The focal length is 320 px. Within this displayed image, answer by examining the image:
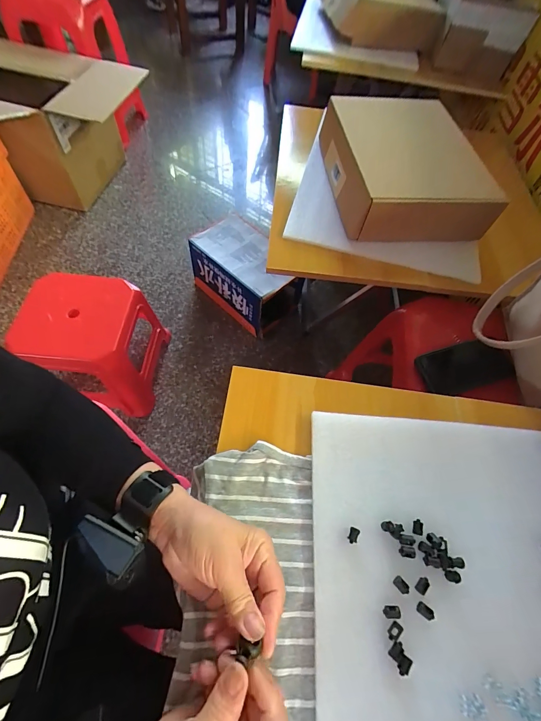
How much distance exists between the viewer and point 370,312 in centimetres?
107.1

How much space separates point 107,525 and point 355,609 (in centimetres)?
23.9

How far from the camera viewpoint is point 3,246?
116.0cm

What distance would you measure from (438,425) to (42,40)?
217.2 cm

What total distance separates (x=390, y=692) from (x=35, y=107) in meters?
1.593

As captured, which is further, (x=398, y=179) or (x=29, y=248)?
(x=29, y=248)

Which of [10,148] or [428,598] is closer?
[428,598]

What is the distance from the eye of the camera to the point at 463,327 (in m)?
0.583

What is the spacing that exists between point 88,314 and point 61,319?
6.2 cm

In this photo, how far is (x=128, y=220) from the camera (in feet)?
4.507

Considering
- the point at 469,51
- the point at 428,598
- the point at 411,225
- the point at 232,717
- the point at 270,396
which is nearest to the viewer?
the point at 232,717

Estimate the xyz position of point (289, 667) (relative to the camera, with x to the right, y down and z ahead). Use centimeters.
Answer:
(1.7, 27.0, 28.3)

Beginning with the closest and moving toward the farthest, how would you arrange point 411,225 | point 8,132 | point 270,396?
1. point 270,396
2. point 411,225
3. point 8,132

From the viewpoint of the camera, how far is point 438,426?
38.8 cm

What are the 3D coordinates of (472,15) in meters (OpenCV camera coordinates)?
(0.537, -0.915, 0.855)

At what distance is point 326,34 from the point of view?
106.2 centimetres

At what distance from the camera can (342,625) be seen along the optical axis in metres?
0.296

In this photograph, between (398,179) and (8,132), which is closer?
(398,179)

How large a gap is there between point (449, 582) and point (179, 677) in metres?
0.256

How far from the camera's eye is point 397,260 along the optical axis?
647mm

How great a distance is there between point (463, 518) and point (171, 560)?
293 mm

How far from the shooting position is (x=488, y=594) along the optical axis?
1.006 ft

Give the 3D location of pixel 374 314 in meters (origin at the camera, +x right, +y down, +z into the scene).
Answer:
(0.344, -0.152, 1.068)
